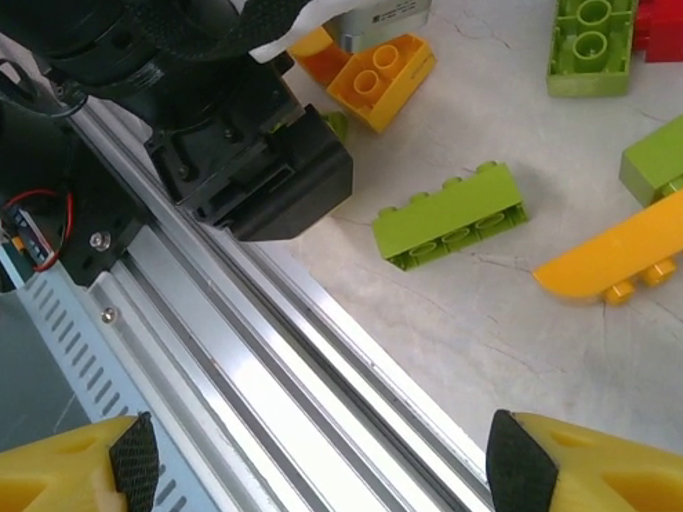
Q: If the image centre were the origin and the x-axis pointed right, would the curved yellow-orange plastic brick @ <599, 269>'s x value be positive or negative? Answer in JSON.
A: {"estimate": "positive"}
Q: Suppose I mirror this picture across its vertical axis. Would the green brick @ <479, 207> then appear on the left or right? Answer in JSON.
A: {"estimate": "left"}
Q: If only the gripper can be moved, which way, left or right, should it go in the camera image to line up with the green brick @ <479, 207>? Answer in JSON.
A: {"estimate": "right"}
